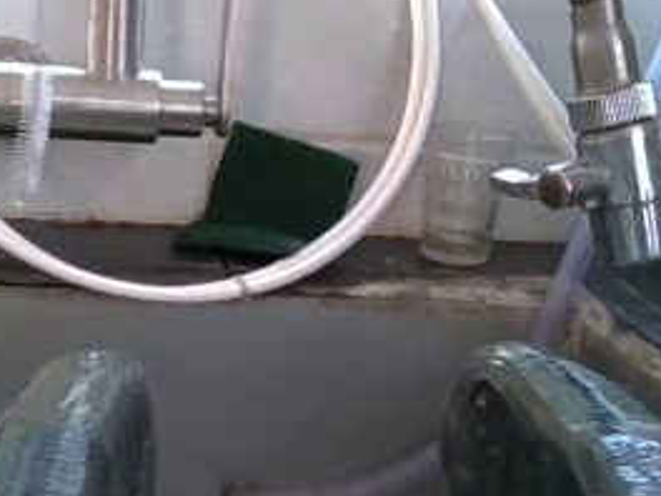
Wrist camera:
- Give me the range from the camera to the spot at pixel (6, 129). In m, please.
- Roughly 0.394 meters.
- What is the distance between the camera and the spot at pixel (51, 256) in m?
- Roughly 0.387 meters.
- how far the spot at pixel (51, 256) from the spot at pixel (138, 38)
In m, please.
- Roughly 0.096 meters.
